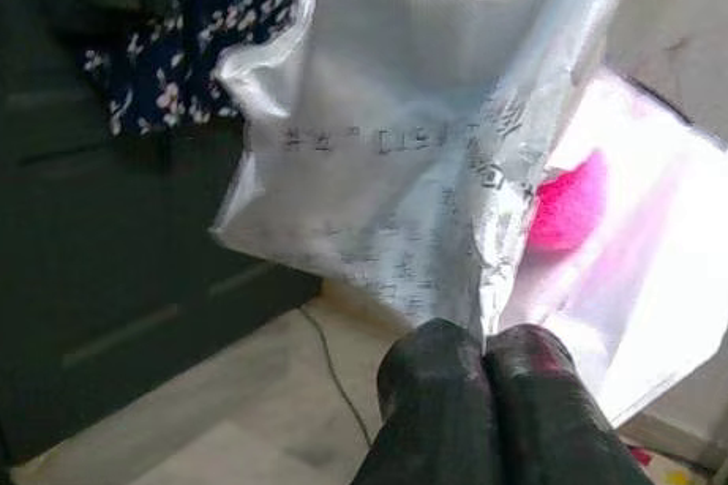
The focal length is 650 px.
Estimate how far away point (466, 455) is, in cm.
6.4
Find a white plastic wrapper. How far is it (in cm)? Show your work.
Position in the image: (406, 108)
Endpoints: (266, 44), (551, 152)
Span in the image = √((551 − 266)² + (152 − 44)²) = 305 px
Real span ≈ 5.9 cm
Depth = focal length × real span ÷ span in the image = 650 × 5.9 ÷ 305 = 12.6 cm
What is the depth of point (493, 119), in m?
0.119
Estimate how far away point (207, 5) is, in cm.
94.6
